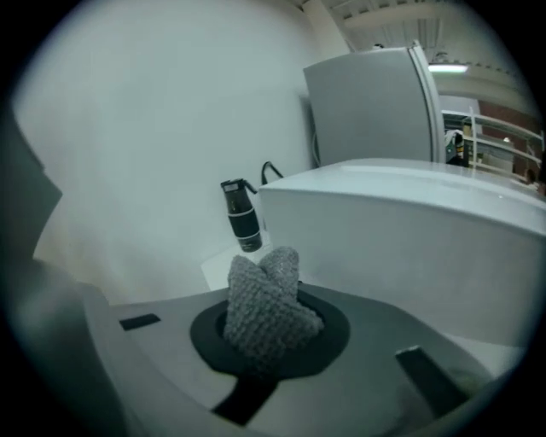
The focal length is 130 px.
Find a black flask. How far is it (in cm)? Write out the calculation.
Pixel: (242, 217)
Opposite edges: (236, 179), (253, 251)
Size in pixels = √((253 - 236)² + (251 - 179)²) = 74 px
True size ≈ 24.2 cm
Depth = focal length × true size / size in pixels = 130 × 24.2 / 74 = 42.5 cm
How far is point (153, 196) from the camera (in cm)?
30.5
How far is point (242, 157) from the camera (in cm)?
47.0
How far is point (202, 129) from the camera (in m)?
0.359
